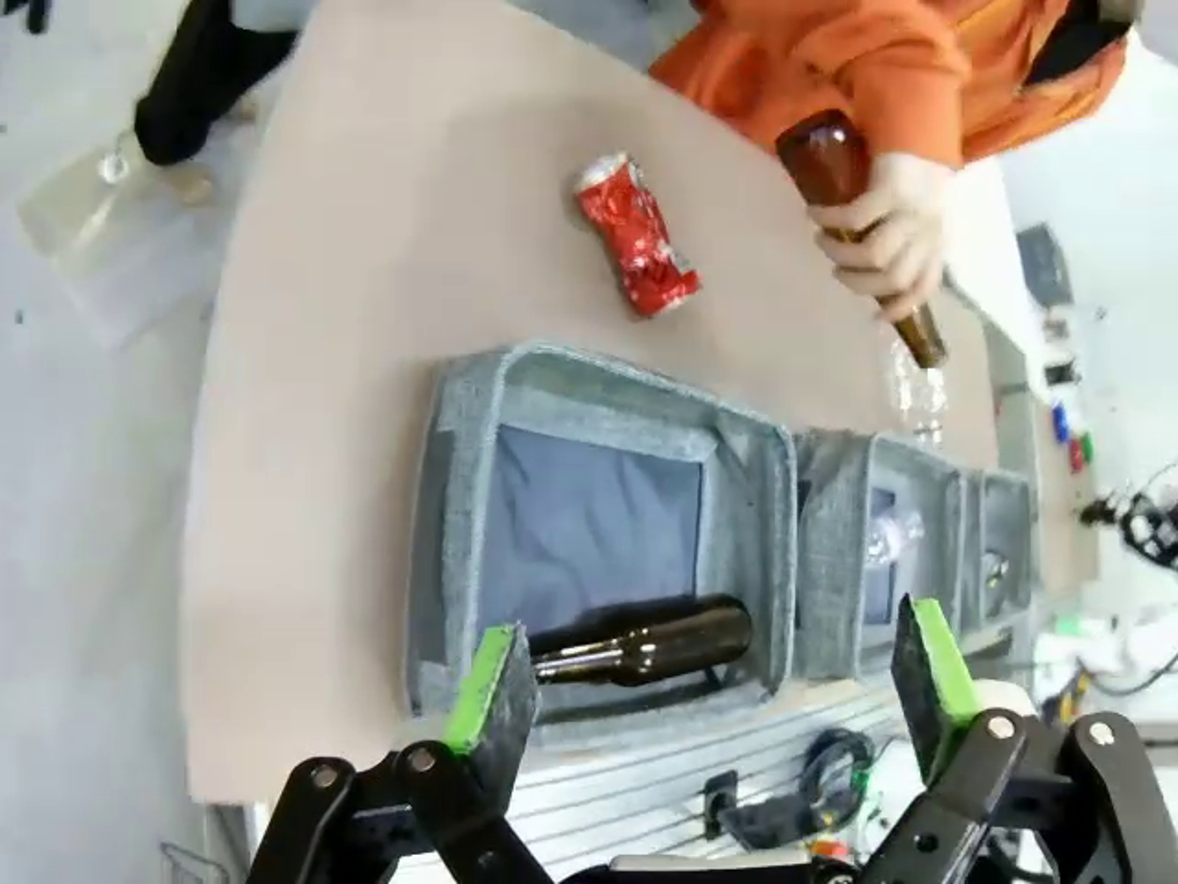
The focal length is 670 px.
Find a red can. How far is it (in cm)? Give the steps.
Location: (659, 280)
Edge pixels: (594, 163), (673, 305)
Apparent size = sqrt((673 - 594)^2 + (305 - 163)^2) = 162 px
True size ≈ 12.4 cm
Depth = focal length * true size / apparent size = 670 * 12.4 / 162 = 51.3 cm
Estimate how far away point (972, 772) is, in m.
0.075
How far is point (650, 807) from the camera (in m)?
0.663
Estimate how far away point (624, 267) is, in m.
0.503
